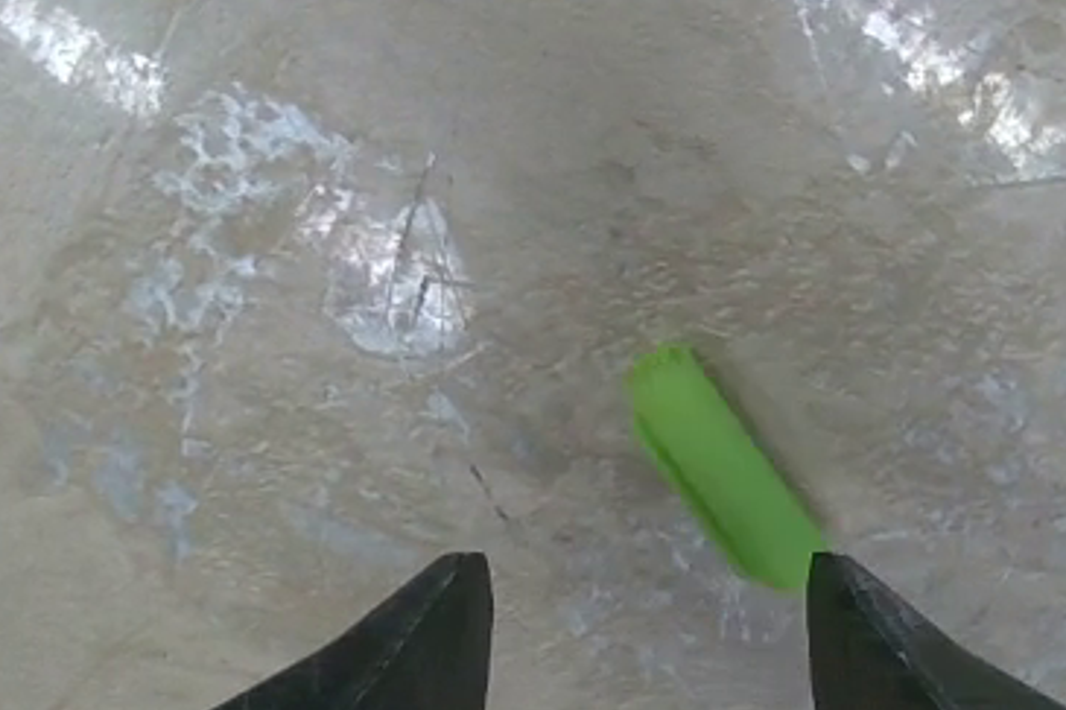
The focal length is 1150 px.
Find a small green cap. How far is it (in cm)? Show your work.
Pixel: (725, 463)
Edge pixels: (687, 498), (757, 445)
Size in the image = √((757 − 687)² + (498 − 445)²) = 88 px
Physical size ≈ 1.4 cm
Depth = focal length × physical size ÷ size in the image = 1150 × 1.4 ÷ 88 = 18.3 cm
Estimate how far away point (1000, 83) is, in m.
0.157
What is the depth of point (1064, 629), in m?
0.189
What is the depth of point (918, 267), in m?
0.166
